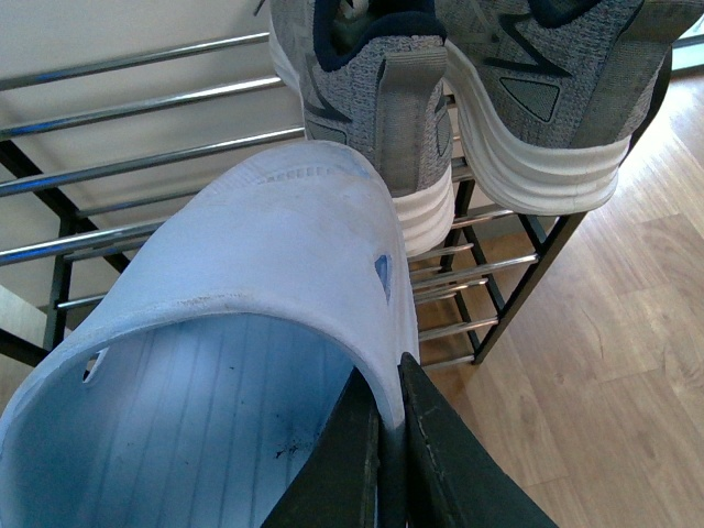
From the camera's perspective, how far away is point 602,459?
2.073ft

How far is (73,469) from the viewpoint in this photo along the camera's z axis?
103mm

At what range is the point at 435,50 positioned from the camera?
6.48 inches

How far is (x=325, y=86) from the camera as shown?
0.619 ft

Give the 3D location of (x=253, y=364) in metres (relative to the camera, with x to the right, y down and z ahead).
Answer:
(-0.035, 0.034, 0.157)

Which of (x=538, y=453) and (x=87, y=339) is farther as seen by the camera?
(x=538, y=453)

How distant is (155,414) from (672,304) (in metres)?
0.877

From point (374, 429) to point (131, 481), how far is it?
87 mm

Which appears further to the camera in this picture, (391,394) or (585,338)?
(585,338)

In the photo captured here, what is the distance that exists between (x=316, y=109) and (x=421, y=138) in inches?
1.97

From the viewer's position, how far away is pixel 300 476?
6.3cm

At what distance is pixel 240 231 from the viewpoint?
0.286 feet

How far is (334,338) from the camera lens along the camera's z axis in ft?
0.239

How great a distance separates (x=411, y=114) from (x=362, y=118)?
21mm

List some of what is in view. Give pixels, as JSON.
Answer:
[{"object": "pale blue slipper", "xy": [275, 329]}]

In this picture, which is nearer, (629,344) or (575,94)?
(575,94)

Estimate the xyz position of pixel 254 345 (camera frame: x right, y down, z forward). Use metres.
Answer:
(-0.036, 0.028, 0.161)

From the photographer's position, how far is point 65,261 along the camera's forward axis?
489 mm
